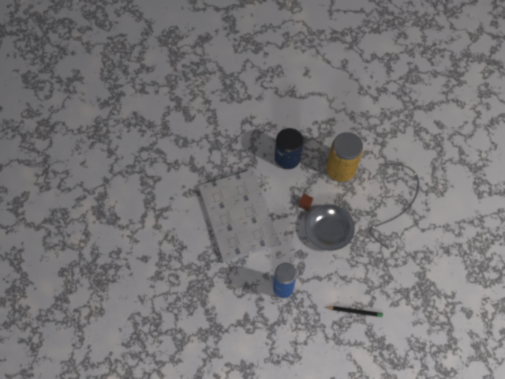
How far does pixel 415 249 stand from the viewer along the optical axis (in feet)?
5.417

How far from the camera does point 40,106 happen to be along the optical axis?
1.830 metres

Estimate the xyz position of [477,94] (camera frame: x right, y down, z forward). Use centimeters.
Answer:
(67.3, -28.4, 186.2)

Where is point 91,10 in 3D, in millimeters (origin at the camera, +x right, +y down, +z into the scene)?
(-514, -569, 1985)

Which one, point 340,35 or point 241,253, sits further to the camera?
point 340,35

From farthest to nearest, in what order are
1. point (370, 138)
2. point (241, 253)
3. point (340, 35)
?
point (340, 35), point (370, 138), point (241, 253)

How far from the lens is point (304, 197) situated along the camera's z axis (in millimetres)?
1679

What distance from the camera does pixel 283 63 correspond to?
1.904 meters

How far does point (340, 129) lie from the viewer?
1806mm

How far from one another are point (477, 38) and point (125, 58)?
1096 millimetres

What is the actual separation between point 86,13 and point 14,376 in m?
1.118

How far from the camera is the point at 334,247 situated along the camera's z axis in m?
1.634

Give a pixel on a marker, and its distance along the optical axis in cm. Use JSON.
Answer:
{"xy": [356, 311], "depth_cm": 156.7}

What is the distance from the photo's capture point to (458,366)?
4.994 ft

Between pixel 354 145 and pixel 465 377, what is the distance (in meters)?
0.632

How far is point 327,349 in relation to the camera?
1537 millimetres

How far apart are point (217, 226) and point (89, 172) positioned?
1.305ft
